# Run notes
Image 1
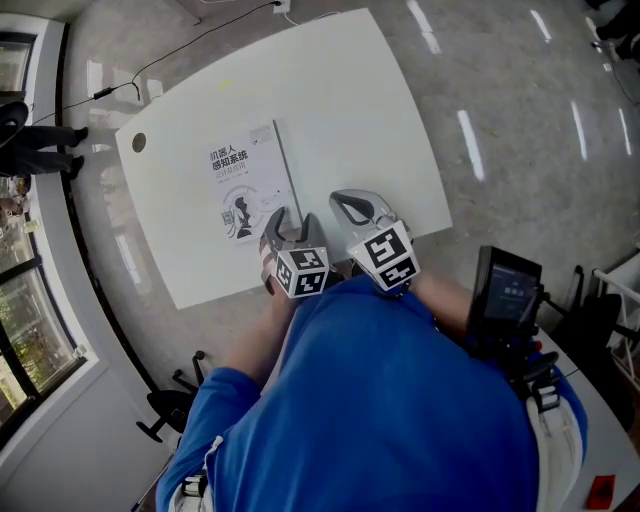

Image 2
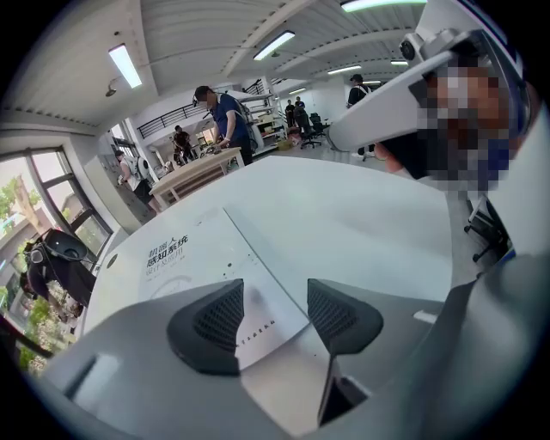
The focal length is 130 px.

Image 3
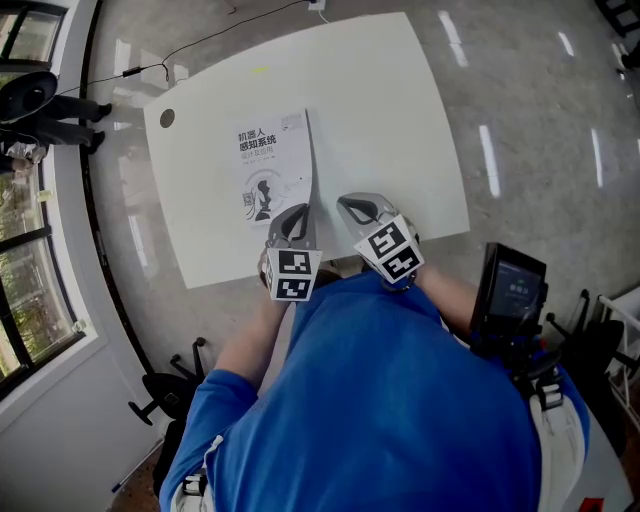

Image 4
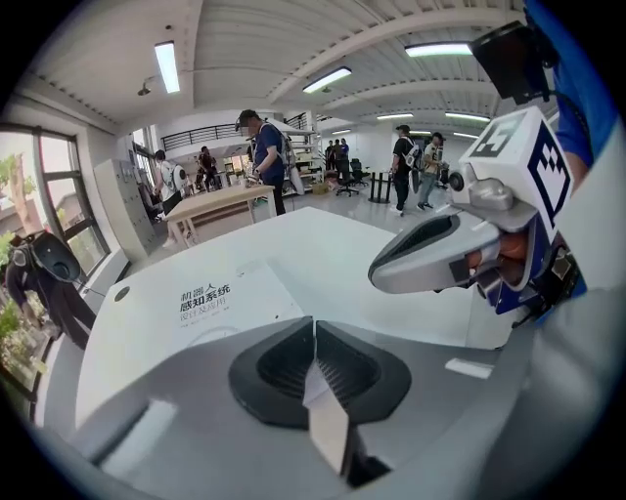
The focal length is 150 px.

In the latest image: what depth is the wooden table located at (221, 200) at 44.8 in
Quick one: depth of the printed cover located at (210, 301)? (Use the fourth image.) 8.4 in
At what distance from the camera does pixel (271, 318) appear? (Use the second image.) 3.8 in
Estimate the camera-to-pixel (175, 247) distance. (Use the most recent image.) 84.4 in
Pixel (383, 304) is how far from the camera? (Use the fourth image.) 8.2 in
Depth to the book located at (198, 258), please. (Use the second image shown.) 6.6 in
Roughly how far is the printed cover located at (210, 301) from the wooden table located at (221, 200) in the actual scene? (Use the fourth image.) 48.0 in
